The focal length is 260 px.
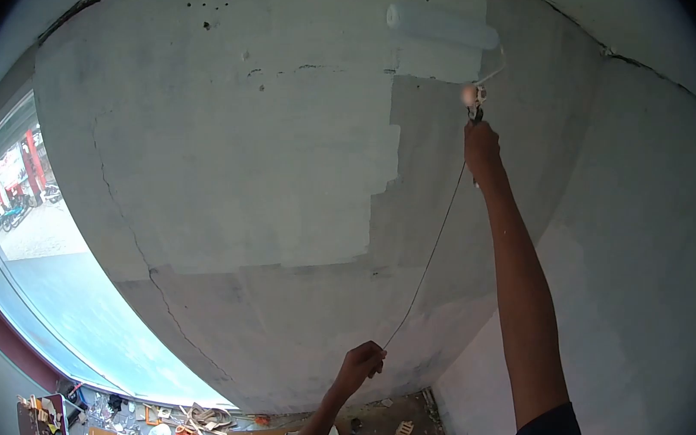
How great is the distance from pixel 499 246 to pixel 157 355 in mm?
1672

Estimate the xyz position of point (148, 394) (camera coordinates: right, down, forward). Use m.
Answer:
(-1.759, 1.509, 1.399)

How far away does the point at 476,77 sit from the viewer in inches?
18.85

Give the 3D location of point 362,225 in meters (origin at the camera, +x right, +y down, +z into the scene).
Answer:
(0.037, 0.019, 0.683)

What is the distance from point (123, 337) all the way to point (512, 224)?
1.690 m

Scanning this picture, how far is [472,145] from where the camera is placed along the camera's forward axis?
394 mm

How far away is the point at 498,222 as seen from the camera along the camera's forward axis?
0.324 metres

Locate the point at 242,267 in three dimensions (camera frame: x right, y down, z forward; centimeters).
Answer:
(-29.8, 13.8, 69.2)

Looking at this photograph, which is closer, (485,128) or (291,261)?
(485,128)

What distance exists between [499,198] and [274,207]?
462 mm

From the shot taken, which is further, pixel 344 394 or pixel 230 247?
pixel 230 247

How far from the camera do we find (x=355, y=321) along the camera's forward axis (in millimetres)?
945

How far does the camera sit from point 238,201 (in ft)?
1.827

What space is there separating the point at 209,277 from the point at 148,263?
200mm

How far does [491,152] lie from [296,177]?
0.387 m

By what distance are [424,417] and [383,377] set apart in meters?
0.929

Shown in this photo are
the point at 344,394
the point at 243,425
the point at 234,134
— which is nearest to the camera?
the point at 344,394

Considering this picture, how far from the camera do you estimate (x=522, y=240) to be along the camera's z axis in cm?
30.2

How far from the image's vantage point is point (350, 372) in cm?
43.8

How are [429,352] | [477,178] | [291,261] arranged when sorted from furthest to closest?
[429,352], [291,261], [477,178]

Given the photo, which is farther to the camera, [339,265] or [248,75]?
[339,265]

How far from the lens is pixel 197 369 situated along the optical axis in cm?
104.7

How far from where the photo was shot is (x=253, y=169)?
522 millimetres
